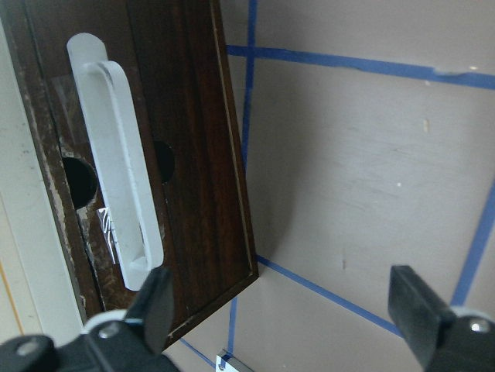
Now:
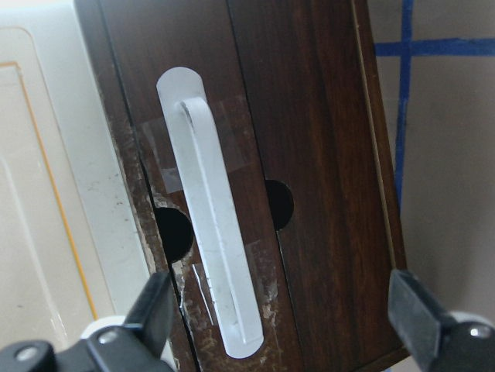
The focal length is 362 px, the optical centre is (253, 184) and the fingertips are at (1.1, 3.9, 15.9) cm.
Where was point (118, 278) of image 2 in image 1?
[24, 224]
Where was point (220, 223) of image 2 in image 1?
[133, 167]
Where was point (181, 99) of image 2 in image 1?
[90, 61]
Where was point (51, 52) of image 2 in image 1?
out of view
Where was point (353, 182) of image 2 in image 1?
[215, 148]
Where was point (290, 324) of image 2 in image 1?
[174, 260]
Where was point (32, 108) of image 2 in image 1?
out of view
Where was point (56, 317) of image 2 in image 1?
out of view
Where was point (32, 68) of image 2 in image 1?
out of view
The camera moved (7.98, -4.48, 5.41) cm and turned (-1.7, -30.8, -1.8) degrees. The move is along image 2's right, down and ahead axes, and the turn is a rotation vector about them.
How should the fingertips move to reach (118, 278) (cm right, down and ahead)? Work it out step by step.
Match in image 1: (24, 224)
Lens distortion: small
Without the rotation = (24, 224) rotated by (1.7, 30.8, 1.8) degrees = (243, 204)
Disparity in x = 243 - 118 = 125 px
Pixels from centre = 243 - 253 = -10 px
Depth = (focal length · move right - pixels from centre · move ahead) / disparity = (362 · 7.98 - (-10) · 5.41) / 125 = (2888.76 - (-54.1)) / 125 = 2942.86 / 125 = 23.5 cm
Right of the camera = (x - centre x) · depth / focal length = (118 - 253) · 23.5 / 362 = -8.8 cm
Down from the camera = (y - centre y) · depth / focal length = (278 - 184) · 23.5 / 362 = 6.1 cm
From the fingertips = (right, down, depth) - fingertips = (-8.8, 6.1, 23.5) - (1.1, 3.9, 15.9) = (-9.9, 2.2, 7.6) cm
Would closing now pinch that exact spot? no
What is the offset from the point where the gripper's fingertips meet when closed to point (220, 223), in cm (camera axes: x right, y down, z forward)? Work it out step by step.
Match in image 1: (133, 167)
Lens distortion: small
Without the rotation = (133, 167) rotated by (1.7, 30.8, 1.8) degrees = (334, 156)
Disparity in x = 334 - 220 = 114 px
Pixels from centre = 334 - 253 = 81 px
Depth = (focal length · move right - pixels from centre · move ahead) / disparity = (362 · 7.98 - 81 · 5.41) / 114 = (2888.76 - 438.21) / 114 = 2450.55 / 114 = 21.5 cm
Right of the camera = (x - centre x) · depth / focal length = (220 - 253) · 21.5 / 362 = -2.0 cm
Down from the camera = (y - centre y) · depth / focal length = (223 - 184) · 21.5 / 362 = 2.3 cm
From the fingertips = (right, down, depth) - fingertips = (-2.0, 2.3, 21.5) - (1.1, 3.9, 15.9) = (-3.1, -1.6, 5.6) cm
Would closing now pinch that exact spot? no
